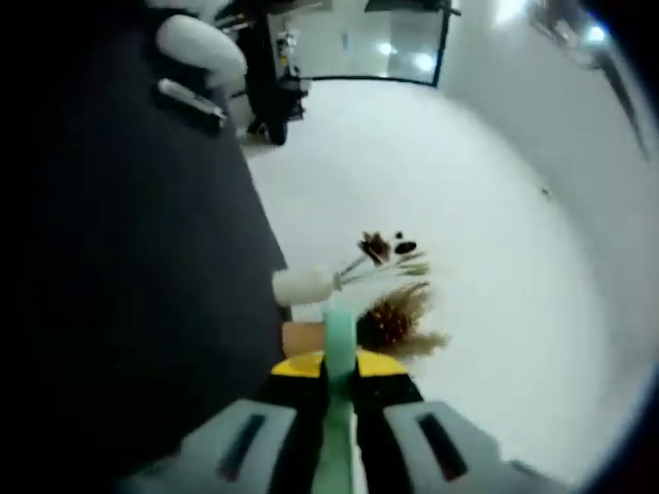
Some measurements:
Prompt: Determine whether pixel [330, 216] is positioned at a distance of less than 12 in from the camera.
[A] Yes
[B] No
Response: B

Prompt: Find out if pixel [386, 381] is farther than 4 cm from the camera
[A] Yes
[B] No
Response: A

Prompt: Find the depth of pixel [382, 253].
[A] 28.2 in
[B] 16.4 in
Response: B

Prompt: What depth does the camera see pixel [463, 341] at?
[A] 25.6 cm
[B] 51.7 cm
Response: B

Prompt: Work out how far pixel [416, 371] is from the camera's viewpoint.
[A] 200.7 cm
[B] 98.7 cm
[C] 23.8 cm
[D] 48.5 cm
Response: D

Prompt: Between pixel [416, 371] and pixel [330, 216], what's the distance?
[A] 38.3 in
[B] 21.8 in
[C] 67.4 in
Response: B

